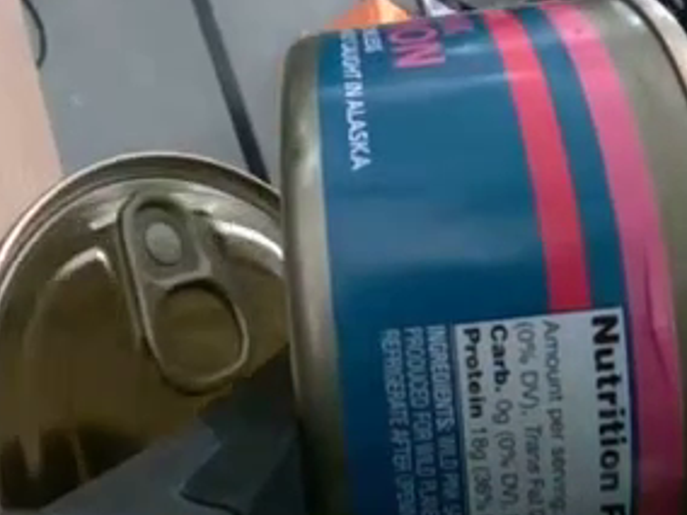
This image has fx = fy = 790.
[INFO] farther target (the spot at pixel (318, 463), the spot at pixel (107, 100)): The spot at pixel (107, 100).
[INFO] the red-striped tin at pixel (528, 296) camera distance: 0.075 metres.
[INFO] the spot at pixel (308, 61) range from camera: 0.089 metres.
[INFO] measured distance the spot at pixel (107, 100) to the red-striped tin at pixel (528, 296): 1.937 metres.
[INFO] the spot at pixel (647, 76) depth estimate: 0.080 metres.
[INFO] the spot at pixel (286, 438) range from camera: 0.075 metres.
[INFO] camera depth of the spot at pixel (388, 272): 0.076 metres.
